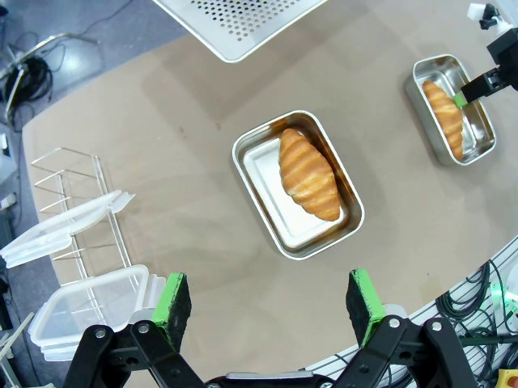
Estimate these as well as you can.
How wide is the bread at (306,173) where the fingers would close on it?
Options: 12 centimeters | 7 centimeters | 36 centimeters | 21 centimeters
7 centimeters
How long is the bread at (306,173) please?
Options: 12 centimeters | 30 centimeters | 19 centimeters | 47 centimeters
12 centimeters
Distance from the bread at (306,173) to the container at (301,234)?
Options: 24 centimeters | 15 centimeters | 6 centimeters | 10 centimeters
10 centimeters
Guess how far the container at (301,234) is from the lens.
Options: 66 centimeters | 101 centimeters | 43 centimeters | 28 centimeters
43 centimeters
